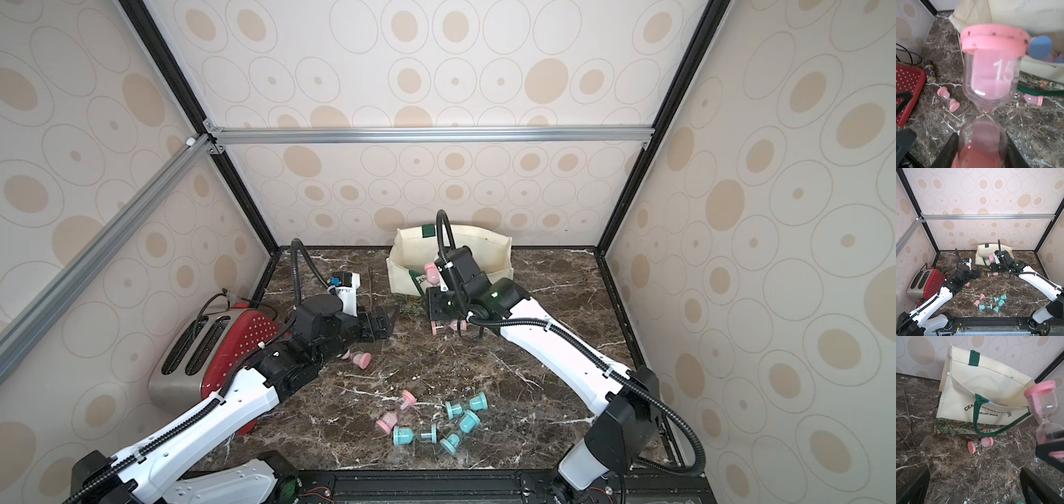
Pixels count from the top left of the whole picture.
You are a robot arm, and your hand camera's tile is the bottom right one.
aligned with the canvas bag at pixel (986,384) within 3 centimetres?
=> No.
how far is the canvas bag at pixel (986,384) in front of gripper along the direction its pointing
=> That'd be 348 millimetres.
